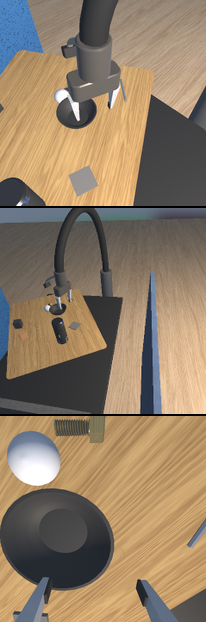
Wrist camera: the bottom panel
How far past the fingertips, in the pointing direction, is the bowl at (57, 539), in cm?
About 3.8 cm

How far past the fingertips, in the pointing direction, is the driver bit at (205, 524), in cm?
About 3.1 cm

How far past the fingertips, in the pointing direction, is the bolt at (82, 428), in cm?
About 2.9 cm

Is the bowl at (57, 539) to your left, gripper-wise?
Yes

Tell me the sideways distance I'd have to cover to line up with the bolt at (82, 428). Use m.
0.011 m left

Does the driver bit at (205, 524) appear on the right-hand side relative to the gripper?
Yes

